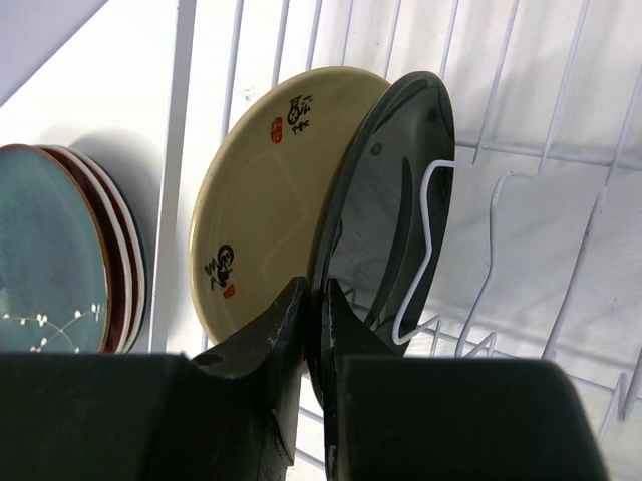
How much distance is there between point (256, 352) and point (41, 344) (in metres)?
0.39

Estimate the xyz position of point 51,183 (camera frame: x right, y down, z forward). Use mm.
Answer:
(-230, -45, 322)

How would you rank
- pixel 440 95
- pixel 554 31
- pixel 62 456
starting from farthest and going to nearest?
pixel 554 31, pixel 440 95, pixel 62 456

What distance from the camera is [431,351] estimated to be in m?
0.25

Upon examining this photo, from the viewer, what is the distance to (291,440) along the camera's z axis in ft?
0.28

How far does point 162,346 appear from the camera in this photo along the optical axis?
1.191 feet

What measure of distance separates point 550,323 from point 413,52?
0.588 ft

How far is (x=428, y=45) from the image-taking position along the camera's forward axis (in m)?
0.23

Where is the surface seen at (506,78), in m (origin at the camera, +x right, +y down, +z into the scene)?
(0.099, -0.090, 0.220)

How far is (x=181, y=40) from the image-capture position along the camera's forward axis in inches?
12.39

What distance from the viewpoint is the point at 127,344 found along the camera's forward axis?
329 mm

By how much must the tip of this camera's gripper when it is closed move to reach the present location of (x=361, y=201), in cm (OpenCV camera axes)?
(1.9, -3.4, 1.3)

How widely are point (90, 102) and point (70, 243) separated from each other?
13.7cm

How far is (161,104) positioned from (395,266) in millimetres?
254

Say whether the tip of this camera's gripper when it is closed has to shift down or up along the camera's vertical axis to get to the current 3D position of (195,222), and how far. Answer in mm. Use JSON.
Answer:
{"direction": "up", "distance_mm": 24}

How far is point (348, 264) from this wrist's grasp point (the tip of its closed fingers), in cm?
2.4

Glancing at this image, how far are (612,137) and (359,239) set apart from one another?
0.483ft

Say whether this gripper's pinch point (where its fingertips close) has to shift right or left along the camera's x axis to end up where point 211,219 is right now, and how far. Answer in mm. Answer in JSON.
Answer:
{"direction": "left", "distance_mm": 37}

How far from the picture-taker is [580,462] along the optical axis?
30mm

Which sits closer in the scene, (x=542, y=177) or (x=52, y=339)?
(x=542, y=177)

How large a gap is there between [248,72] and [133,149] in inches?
5.39

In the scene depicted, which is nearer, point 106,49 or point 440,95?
point 440,95

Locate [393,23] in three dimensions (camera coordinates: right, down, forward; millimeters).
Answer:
(39, -132, 240)

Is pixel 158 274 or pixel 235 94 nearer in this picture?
pixel 235 94

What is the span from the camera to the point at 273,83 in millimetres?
282

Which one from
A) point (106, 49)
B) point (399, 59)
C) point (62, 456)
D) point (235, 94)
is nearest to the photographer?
point (62, 456)

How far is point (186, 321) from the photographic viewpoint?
34.7 cm
